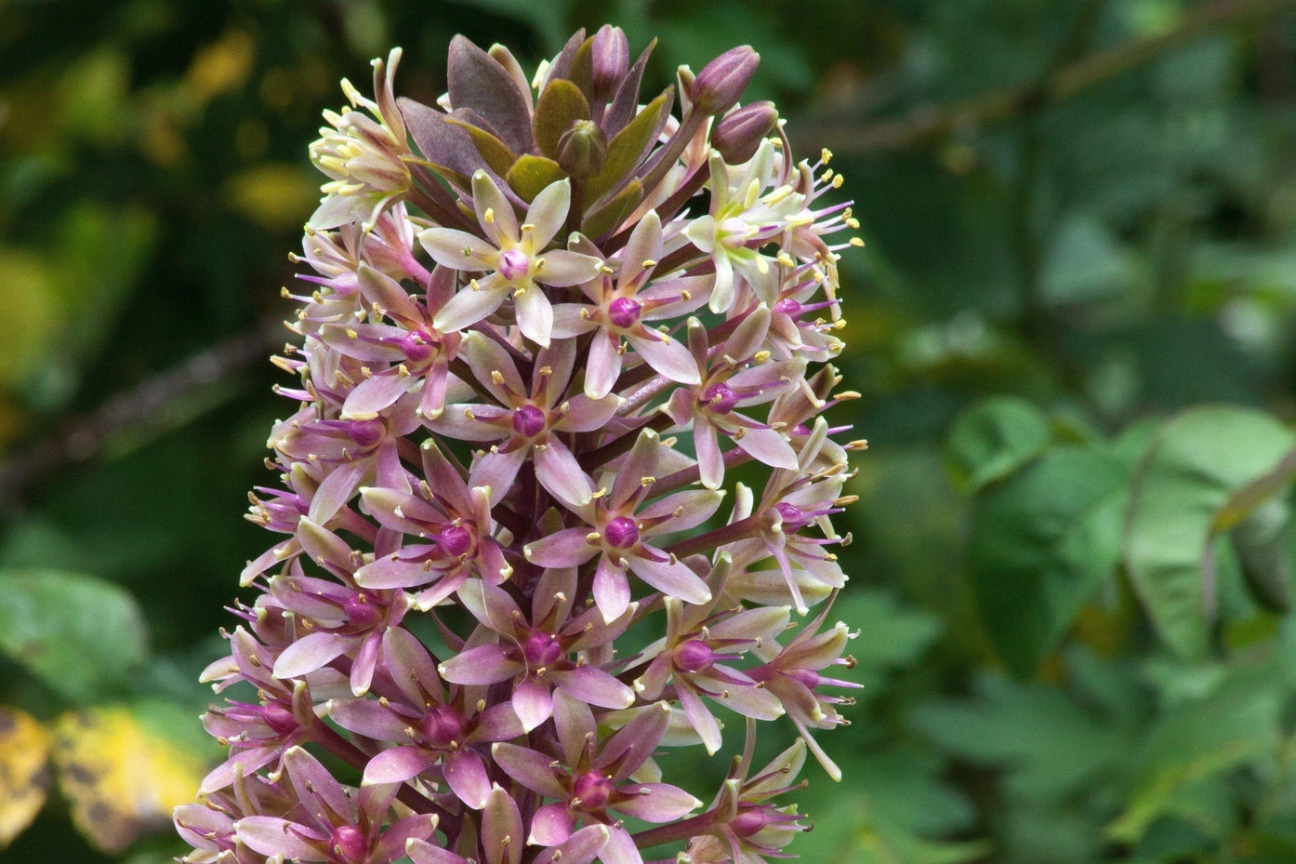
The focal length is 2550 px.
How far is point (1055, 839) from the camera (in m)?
0.685
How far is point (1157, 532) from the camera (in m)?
0.489
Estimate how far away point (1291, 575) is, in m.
0.489
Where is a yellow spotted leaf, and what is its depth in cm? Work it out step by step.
Pixel: (125, 771)
Edge pixels: (58, 777), (206, 764)
Size in pixels = √((206 − 58)² + (777 − 764)²) = 149 px
Physical size ≈ 3.1 cm
Depth = focal length × physical size / size in pixels = 2550 × 3.1 / 149 = 53.1 cm
